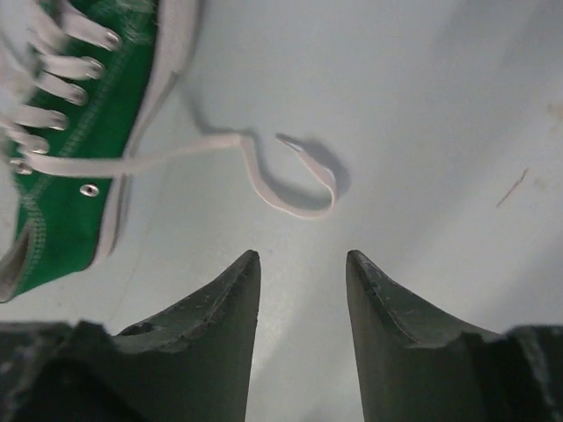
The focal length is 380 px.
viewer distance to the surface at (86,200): 25 cm.
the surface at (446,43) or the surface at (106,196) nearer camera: The surface at (446,43).
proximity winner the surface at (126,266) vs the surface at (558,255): The surface at (558,255).
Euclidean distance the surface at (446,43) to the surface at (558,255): 14 cm.
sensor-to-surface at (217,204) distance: 27 cm.
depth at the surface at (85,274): 33 cm.
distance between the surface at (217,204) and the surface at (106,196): 7 cm.
